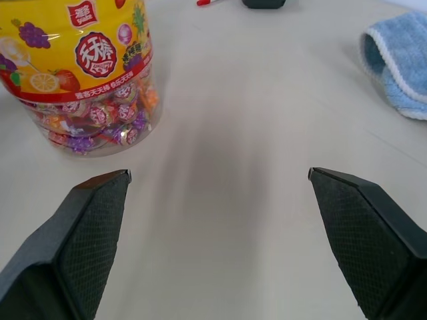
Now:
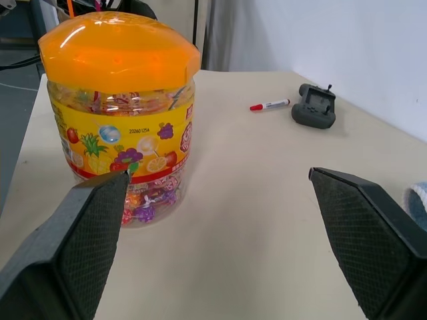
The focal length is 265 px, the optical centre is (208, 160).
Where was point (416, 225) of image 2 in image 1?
on the gripper
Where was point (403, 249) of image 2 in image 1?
on the gripper
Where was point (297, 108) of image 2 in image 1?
out of view
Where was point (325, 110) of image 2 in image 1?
out of view
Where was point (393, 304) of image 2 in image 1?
on the gripper
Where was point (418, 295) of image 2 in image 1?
on the gripper
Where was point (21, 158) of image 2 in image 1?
out of view
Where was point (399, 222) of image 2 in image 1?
on the gripper
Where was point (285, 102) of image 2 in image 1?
out of view
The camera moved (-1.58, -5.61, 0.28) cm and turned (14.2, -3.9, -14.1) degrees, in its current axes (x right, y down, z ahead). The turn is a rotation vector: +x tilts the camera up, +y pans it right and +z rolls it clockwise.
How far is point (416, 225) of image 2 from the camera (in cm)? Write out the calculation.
In image 1: it moves with the camera, so can't triangulate
Estimated depth ≈ 6.3 cm
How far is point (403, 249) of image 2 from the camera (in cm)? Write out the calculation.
In image 1: it moves with the camera, so can't triangulate
Estimated depth ≈ 5.8 cm
